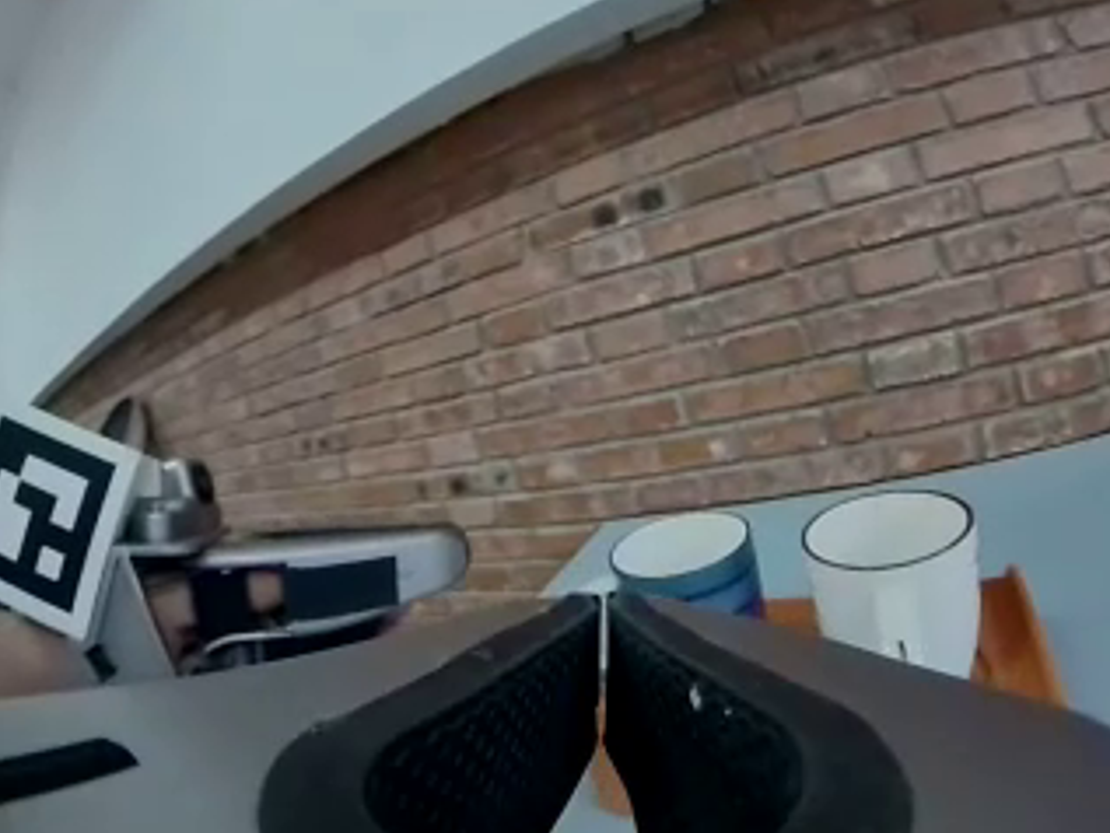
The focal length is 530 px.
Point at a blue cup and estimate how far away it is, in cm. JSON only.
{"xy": [695, 565], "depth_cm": 23.8}
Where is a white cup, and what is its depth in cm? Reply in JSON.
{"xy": [887, 575], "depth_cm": 18.1}
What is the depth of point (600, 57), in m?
0.702
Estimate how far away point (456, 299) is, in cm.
84.3
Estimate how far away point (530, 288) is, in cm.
78.7
